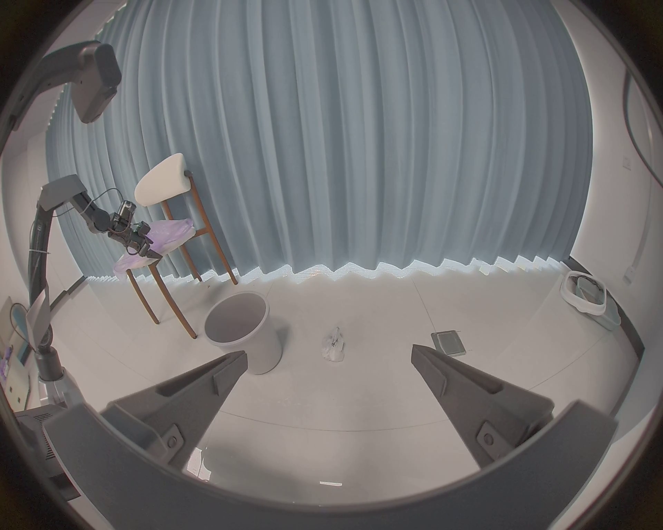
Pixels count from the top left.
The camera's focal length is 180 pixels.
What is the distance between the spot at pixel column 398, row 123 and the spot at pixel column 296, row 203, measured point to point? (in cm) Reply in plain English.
Best guess: 59.4 centimeters.
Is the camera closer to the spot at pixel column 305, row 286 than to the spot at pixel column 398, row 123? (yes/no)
no
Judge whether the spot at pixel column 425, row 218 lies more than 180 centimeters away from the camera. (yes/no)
no
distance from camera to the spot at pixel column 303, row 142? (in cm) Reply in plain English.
Approximately 67.7 centimeters.
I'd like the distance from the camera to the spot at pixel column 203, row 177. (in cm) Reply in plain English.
Close to 72.3 centimeters.
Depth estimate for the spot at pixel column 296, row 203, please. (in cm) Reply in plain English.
It's about 84.3 centimeters away.
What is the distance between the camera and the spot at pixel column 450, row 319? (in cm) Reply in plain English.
69.9 centimeters or so.
